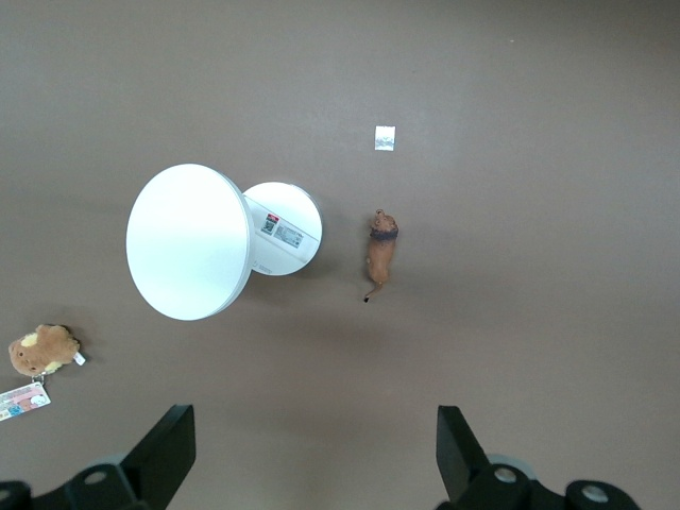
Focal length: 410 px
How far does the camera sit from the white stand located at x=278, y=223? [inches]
About 20 in.
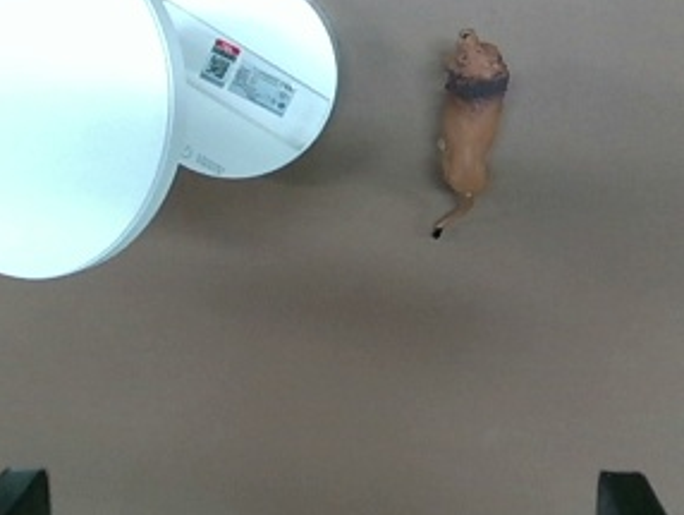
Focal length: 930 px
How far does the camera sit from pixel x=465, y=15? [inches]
About 21 in.
